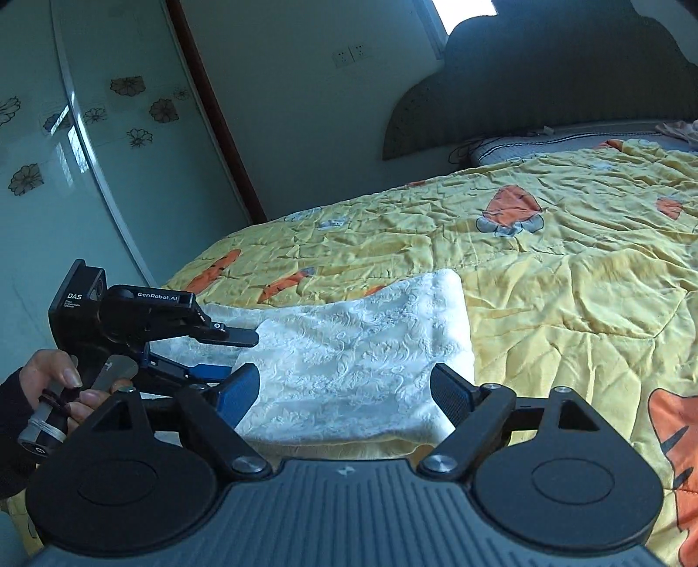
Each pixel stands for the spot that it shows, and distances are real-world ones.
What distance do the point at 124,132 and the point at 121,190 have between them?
0.272m

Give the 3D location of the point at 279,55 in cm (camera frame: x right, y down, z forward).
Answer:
(-32.6, -115.8, 125.9)

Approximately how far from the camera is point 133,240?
982 mm

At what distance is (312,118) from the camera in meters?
1.405

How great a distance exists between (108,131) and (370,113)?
44.64 inches

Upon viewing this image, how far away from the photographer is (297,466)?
0.187 feet

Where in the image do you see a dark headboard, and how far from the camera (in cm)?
(545, 74), 96.4 cm

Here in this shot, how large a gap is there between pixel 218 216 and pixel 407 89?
107.3 cm

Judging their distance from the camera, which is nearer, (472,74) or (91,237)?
(91,237)

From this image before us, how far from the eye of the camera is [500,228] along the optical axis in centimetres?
38.9

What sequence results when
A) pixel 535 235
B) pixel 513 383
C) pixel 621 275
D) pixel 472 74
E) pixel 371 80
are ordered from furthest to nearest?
1. pixel 371 80
2. pixel 472 74
3. pixel 535 235
4. pixel 621 275
5. pixel 513 383

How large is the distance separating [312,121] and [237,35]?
665mm

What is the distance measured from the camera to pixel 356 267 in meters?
0.438

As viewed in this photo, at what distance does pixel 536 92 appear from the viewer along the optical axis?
1.025 meters

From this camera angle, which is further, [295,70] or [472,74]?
[295,70]

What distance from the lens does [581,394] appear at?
0.529 feet

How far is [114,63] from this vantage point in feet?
2.840

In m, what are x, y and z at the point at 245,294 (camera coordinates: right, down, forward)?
(-0.156, 0.002, 0.492)

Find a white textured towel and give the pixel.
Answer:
[362,362]

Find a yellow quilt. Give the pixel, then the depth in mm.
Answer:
[567,279], 254 mm
